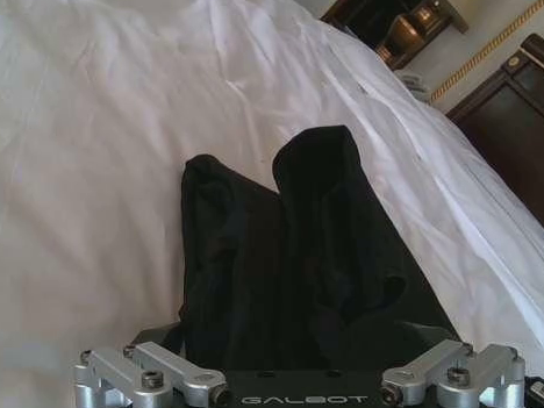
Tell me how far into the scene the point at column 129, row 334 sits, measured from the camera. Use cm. 18.9
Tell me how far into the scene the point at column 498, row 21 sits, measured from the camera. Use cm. 240.3
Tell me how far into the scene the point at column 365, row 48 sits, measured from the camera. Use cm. 152.9
